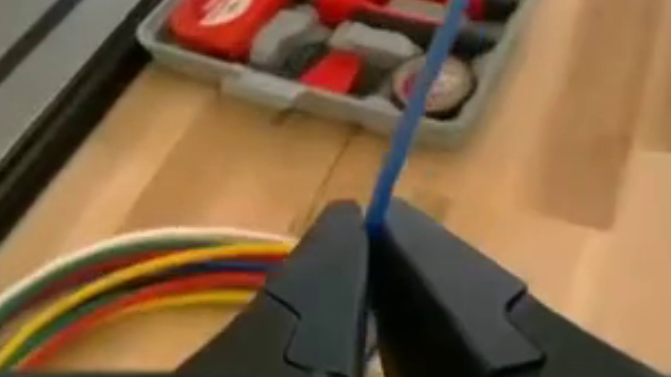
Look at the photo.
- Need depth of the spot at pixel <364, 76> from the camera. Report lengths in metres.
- 0.377 metres
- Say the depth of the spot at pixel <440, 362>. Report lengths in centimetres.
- 7.1 centimetres
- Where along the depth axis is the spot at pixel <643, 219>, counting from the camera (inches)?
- 12.6 inches
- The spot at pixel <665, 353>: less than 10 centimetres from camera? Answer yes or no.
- No
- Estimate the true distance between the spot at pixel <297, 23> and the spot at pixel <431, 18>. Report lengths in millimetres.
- 74 millimetres
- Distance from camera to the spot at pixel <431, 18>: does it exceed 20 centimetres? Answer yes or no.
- Yes
